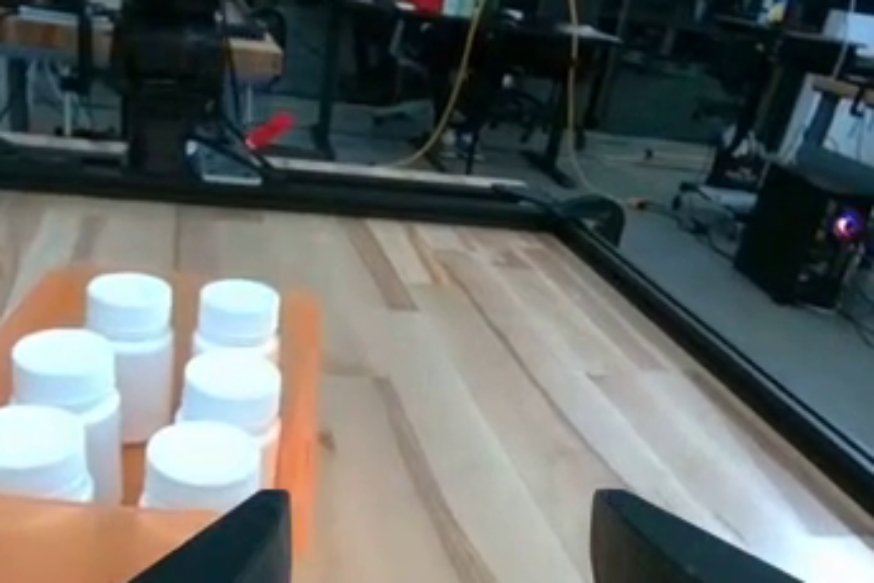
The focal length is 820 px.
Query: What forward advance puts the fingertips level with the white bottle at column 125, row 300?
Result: Roughly 22.7cm
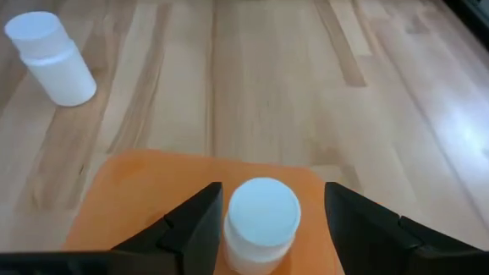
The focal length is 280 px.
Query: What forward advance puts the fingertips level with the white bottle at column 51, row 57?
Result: Roughly 12.8cm
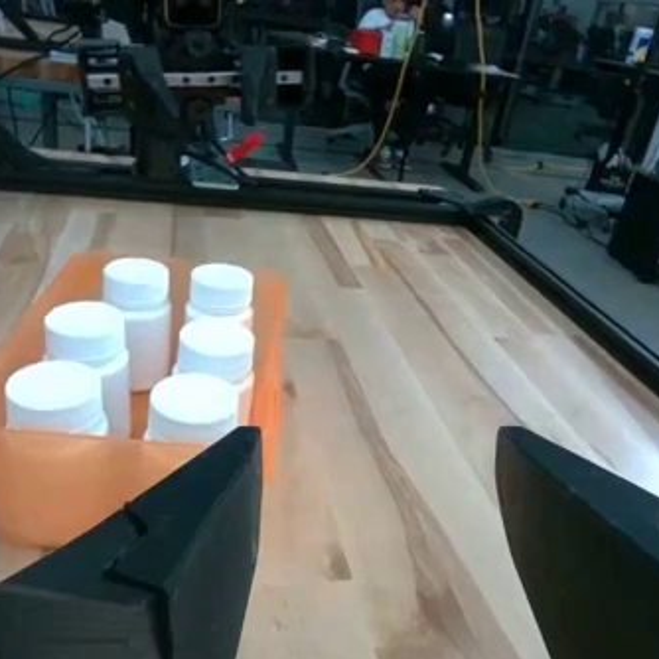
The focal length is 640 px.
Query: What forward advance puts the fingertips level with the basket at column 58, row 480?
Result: Roughly 11.0cm
